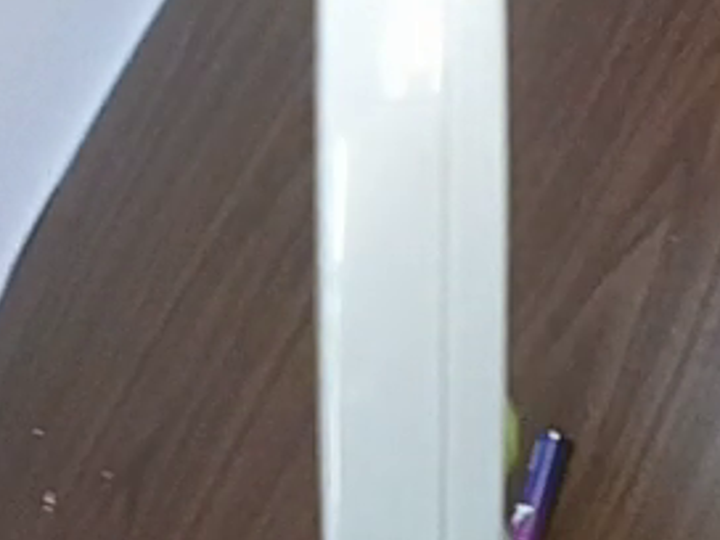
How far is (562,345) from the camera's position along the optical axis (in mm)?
316

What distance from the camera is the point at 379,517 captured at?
7.3 centimetres

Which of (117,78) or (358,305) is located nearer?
(358,305)

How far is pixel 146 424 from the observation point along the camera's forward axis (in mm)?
446

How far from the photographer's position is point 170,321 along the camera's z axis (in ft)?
1.524

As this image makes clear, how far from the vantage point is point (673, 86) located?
12.76 inches

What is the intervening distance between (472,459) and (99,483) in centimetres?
42.3

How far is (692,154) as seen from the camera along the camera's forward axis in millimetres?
309

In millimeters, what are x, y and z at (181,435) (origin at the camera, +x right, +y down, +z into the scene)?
(-88, 81, 428)

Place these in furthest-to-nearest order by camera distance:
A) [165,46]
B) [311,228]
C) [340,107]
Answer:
[165,46], [311,228], [340,107]

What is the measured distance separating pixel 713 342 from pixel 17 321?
46.0cm

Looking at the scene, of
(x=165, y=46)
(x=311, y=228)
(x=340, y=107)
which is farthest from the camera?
(x=165, y=46)

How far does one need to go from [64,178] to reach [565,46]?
0.382 m

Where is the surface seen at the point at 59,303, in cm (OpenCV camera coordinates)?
(-19.1, 2.1, 54.5)

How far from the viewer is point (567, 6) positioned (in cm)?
37.2

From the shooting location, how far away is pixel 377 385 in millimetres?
72

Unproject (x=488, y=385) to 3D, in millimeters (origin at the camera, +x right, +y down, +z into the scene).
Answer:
(10, 9, 71)

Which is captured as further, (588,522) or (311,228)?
(311,228)

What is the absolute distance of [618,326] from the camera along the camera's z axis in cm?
30.3

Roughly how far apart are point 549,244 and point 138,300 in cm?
25.2

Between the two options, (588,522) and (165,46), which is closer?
(588,522)

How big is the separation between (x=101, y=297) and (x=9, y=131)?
6.97 inches

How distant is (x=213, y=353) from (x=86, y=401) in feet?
0.350
